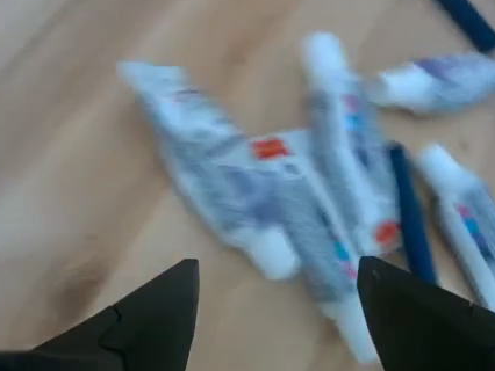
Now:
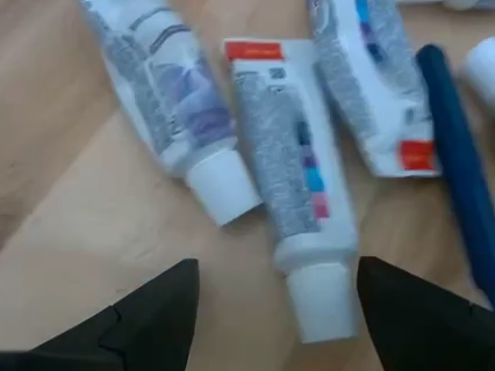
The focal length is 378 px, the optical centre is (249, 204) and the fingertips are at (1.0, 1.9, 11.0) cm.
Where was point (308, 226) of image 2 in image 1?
[344, 287]
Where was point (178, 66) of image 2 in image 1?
[237, 168]
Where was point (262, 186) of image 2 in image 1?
[299, 257]
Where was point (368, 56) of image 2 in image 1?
[358, 160]
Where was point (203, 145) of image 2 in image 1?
[264, 229]
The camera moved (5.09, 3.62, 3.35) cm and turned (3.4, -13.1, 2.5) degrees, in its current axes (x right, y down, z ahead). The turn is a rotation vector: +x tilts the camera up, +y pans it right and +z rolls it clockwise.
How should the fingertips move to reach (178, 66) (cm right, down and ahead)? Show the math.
Match in image 1: (237, 168)
Lens distortion: small
Corrected for the turn = (237, 168) rotated by (-3.4, 13.1, -2.5) degrees = (323, 189)
Disparity in x = 323 - 178 = 145 px
Pixels from centre = 323 - 249 = 74 px
Depth = (focal length * move right - pixels from centre * move ahead) / disparity = (378 * 5.09 - 74 * 3.35) / 145 = (1924.02 - 247.9) / 145 = 1676.12 / 145 = 11.6 cm
Right of the camera = (x - centre x) * depth / focal length = (178 - 249) * 11.6 / 378 = -2.2 cm
Down from the camera = (y - centre y) * depth / focal length = (66 - 204) * 11.6 / 378 = -4.2 cm
From the fingertips = (right, down, depth) - fingertips = (-2.2, -4.2, 11.6) - (1.0, 1.9, 11.0) = (-3.2, -6.1, 0.6) cm
Between the fingers? no
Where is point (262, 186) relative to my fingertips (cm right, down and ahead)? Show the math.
Match in image 1: (299, 257)
Lens distortion: small
Corrected for the turn = (299, 257) rotated by (-3.4, 13.1, -2.5) degrees = (395, 280)
Disparity in x = 395 - 262 = 133 px
Pixels from centre = 395 - 249 = 146 px
Depth = (focal length * move right - pixels from centre * move ahead) / disparity = (378 * 5.09 - 146 * 3.35) / 133 = (1924.02 - 489.1) / 133 = 1434.92 / 133 = 10.8 cm
Right of the camera = (x - centre x) * depth / focal length = (262 - 249) * 10.8 / 378 = 0.4 cm
Down from the camera = (y - centre y) * depth / focal length = (186 - 204) * 10.8 / 378 = -0.5 cm
From the fingertips = (right, down, depth) - fingertips = (0.4, -0.5, 10.8) - (1.0, 1.9, 11.0) = (-0.6, -2.4, -0.2) cm
Between the fingers? no
